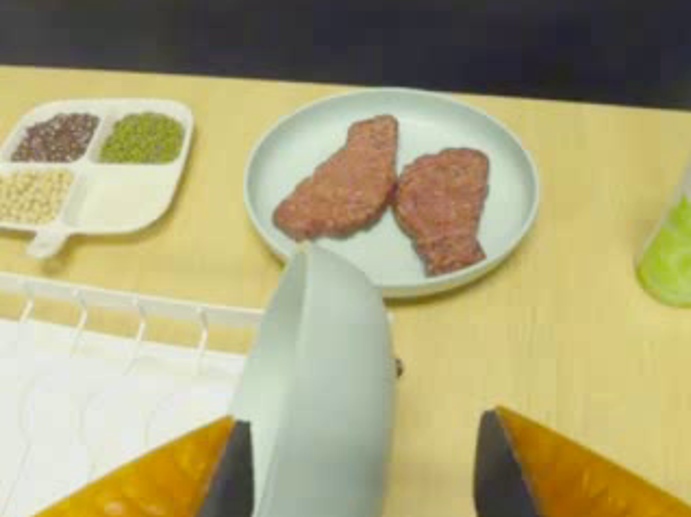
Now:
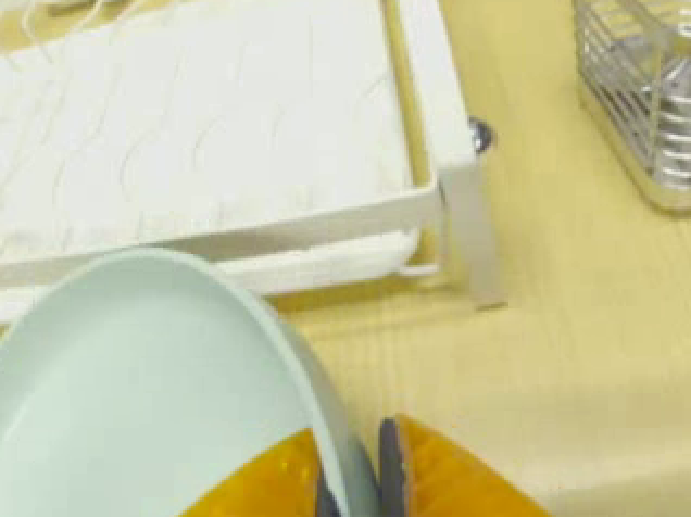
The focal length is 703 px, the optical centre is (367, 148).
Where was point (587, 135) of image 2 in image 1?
out of view
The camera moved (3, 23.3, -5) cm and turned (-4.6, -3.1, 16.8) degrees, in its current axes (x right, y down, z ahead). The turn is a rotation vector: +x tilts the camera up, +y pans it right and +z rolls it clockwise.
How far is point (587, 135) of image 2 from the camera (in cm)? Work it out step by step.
Match in image 1: out of view, so can't triangulate
Depth by eye ≈ 30.3 cm
